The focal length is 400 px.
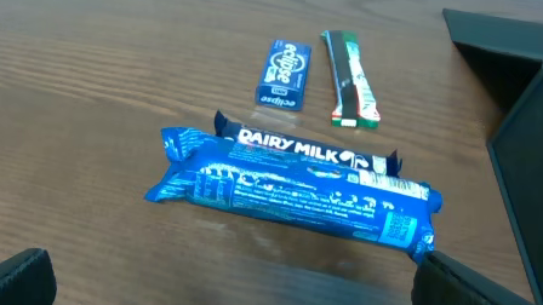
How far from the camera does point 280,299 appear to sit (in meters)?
0.234

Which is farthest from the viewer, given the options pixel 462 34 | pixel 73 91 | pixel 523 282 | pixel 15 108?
pixel 462 34

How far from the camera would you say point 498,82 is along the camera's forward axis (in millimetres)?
414

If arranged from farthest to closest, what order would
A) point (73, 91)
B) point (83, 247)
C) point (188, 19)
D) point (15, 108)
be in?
point (188, 19) → point (73, 91) → point (15, 108) → point (83, 247)

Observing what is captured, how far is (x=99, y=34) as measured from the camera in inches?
15.69

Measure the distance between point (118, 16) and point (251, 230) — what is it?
1.015 feet

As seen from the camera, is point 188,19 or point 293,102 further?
point 188,19

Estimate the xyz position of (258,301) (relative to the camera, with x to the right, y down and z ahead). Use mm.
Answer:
(-8, 86, 232)

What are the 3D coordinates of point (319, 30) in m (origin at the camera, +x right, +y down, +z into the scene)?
(0.053, -0.138, 0.447)

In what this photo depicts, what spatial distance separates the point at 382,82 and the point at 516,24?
9.29 inches

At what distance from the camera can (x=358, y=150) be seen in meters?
0.326

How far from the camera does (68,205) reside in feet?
0.845

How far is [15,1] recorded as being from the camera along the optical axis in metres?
0.426

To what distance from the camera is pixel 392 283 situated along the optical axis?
25.1cm

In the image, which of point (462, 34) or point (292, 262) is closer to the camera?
point (292, 262)

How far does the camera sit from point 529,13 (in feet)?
1.740

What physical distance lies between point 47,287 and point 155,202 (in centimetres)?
17.8

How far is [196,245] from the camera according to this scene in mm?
251

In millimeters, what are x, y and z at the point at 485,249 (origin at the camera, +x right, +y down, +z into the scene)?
(140, 64, 277)

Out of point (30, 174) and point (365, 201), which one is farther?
point (30, 174)

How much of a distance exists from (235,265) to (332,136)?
14.1 cm

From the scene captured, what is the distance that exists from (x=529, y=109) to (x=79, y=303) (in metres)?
0.325

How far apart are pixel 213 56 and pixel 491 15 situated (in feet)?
1.201
